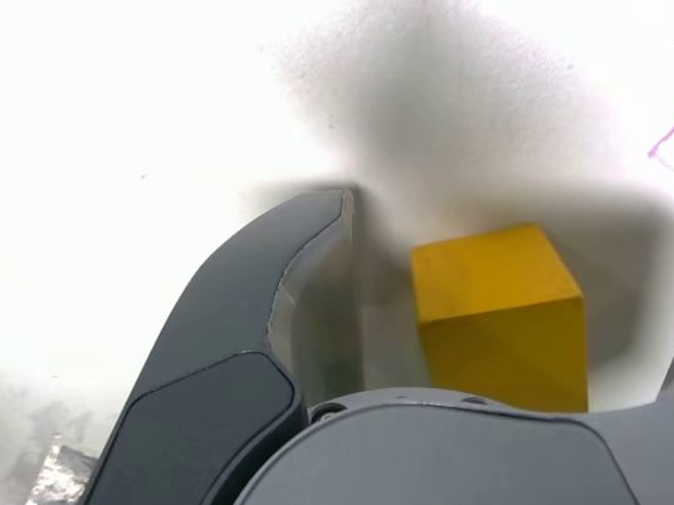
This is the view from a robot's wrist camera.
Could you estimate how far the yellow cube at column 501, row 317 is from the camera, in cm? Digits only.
11.6
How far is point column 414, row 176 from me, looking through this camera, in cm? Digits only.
14.3
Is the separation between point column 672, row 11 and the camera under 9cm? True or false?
False.
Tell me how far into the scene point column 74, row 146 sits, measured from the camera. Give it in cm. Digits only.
14.8
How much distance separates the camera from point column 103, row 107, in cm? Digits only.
14.2
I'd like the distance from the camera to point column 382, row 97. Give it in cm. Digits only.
13.3
